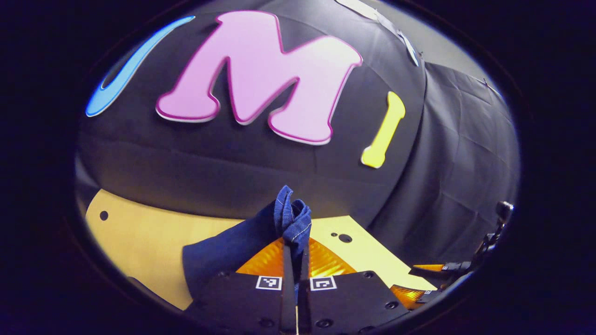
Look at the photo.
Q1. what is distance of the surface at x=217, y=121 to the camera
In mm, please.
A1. Looking through the camera, the surface at x=217, y=121 is about 239 mm away.

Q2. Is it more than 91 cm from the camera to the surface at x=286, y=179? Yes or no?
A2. no

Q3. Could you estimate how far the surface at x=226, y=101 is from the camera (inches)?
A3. In camera coordinates, the surface at x=226, y=101 has a depth of 8.9 in.

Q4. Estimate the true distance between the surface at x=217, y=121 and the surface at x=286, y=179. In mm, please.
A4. The straight-line distance between the surface at x=217, y=121 and the surface at x=286, y=179 is 225 mm.

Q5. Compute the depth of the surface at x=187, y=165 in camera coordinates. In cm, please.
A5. From the lens, the surface at x=187, y=165 is about 27.0 cm away.

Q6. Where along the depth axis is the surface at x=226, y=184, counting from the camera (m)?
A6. The surface at x=226, y=184 lies at roughly 0.334 m from the camera.

